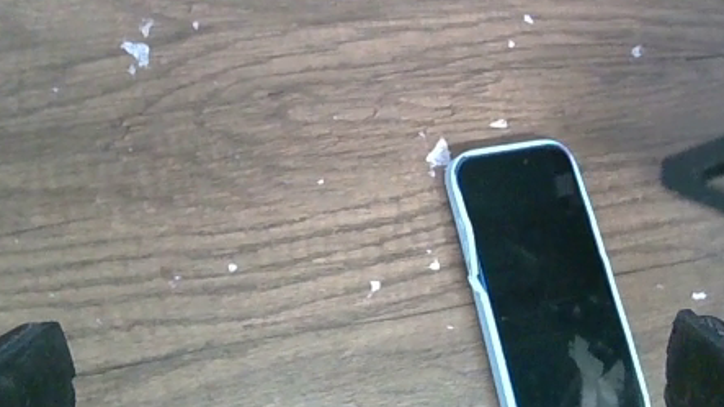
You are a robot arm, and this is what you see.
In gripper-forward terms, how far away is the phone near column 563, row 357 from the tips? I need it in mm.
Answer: ~164 mm
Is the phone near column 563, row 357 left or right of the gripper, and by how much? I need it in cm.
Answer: 9.7 cm right
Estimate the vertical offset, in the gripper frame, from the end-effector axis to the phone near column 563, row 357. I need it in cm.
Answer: 16.3 cm down
